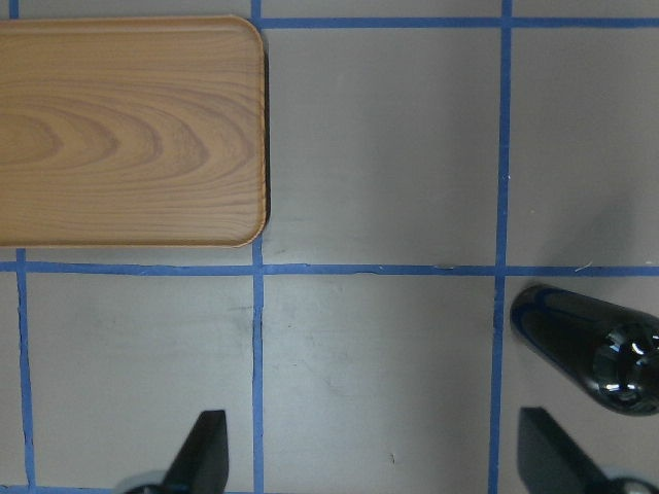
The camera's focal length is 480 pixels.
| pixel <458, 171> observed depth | 0.467 metres |
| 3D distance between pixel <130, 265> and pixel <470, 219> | 0.343 metres |
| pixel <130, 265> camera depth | 0.481 metres |
